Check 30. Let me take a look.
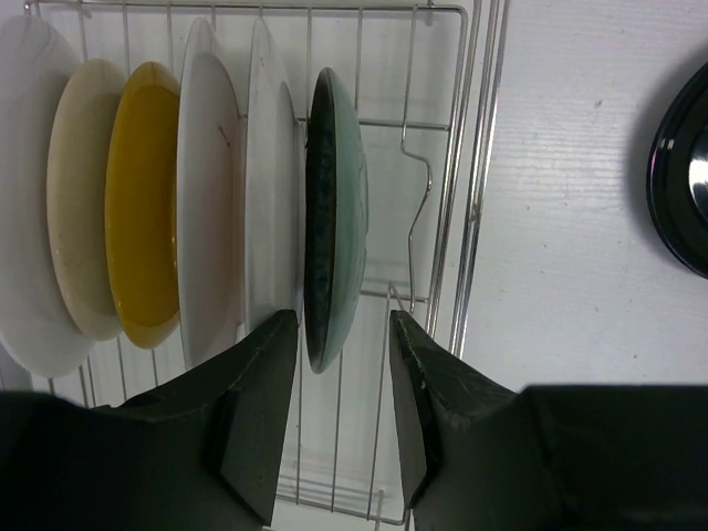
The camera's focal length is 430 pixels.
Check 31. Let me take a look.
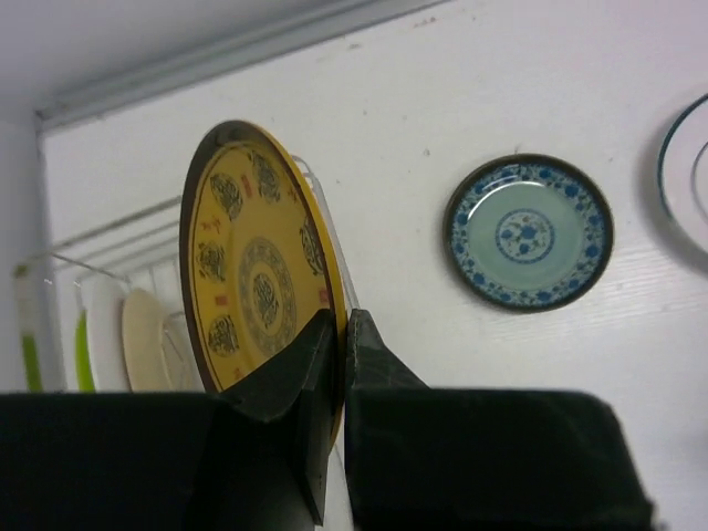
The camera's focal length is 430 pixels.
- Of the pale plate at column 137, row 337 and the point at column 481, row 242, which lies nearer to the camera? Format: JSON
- {"estimate": "pale plate at column 137, row 337"}
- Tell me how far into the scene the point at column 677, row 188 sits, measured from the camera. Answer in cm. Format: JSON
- {"estimate_cm": 39.4}
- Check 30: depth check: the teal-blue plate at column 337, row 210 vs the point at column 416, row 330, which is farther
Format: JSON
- {"estimate": "teal-blue plate at column 337, row 210"}
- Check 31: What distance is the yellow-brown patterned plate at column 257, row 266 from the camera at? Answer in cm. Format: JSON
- {"estimate_cm": 19.9}
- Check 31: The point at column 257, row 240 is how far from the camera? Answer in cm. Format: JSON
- {"estimate_cm": 19.6}
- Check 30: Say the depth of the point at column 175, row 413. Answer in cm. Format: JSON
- {"estimate_cm": 6.3}
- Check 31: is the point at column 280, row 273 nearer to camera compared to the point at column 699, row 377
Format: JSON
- {"estimate": true}
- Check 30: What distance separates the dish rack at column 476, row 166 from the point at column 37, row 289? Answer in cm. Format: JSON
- {"estimate_cm": 24.2}
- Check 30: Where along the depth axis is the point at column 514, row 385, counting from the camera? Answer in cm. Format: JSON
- {"estimate_cm": 31.0}
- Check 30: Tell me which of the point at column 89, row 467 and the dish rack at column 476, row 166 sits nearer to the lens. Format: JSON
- {"estimate": "point at column 89, row 467"}
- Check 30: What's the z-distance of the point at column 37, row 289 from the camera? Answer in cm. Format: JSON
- {"estimate_cm": 17.6}
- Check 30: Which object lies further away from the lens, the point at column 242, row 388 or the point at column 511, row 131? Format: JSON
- {"estimate": "point at column 511, row 131"}
